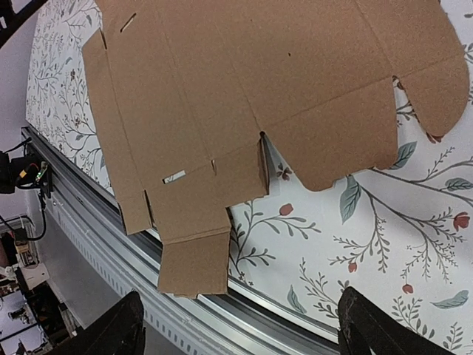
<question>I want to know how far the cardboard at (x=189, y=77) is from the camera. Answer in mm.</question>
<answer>roughly 189 mm</answer>
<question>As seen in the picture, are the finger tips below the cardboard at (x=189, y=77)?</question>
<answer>yes</answer>
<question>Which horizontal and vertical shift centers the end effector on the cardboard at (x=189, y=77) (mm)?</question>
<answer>39 mm to the left / 80 mm up</answer>
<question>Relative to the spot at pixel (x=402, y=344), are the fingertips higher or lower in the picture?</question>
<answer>higher</answer>
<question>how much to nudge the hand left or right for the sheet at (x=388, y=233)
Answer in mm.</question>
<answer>92 mm to the right</answer>
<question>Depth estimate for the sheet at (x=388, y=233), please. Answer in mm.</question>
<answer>roughly 135 mm</answer>
